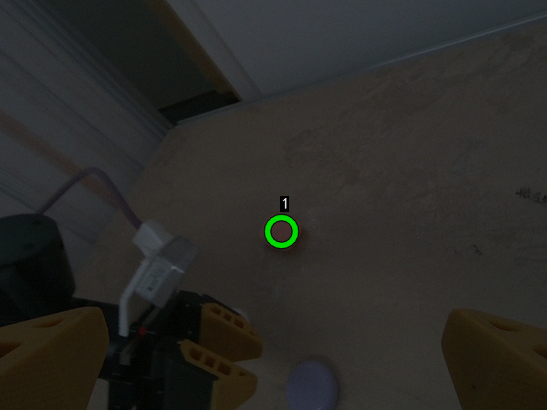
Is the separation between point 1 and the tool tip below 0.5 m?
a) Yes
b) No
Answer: a) Yes
